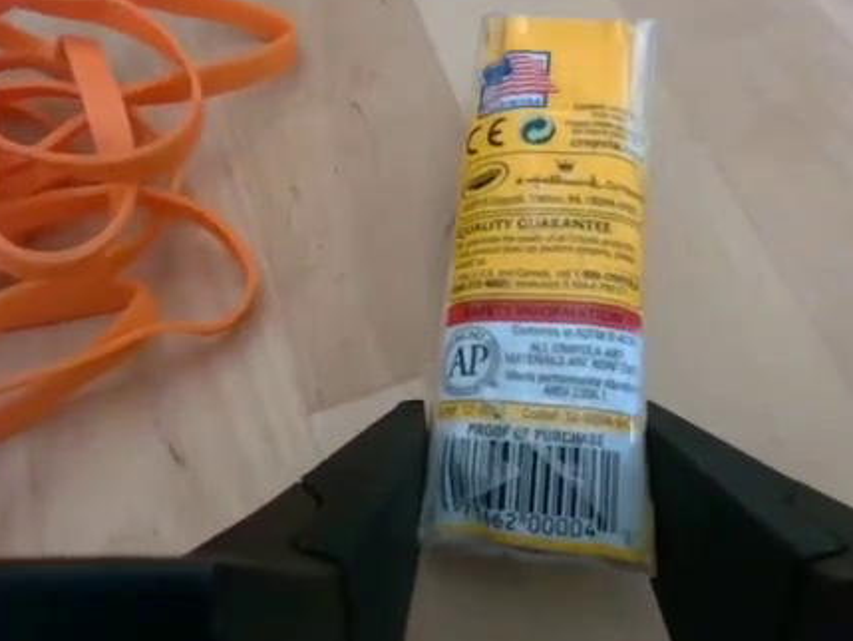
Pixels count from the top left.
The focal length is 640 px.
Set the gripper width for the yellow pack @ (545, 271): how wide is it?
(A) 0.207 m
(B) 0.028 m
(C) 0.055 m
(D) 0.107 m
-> (B) 0.028 m
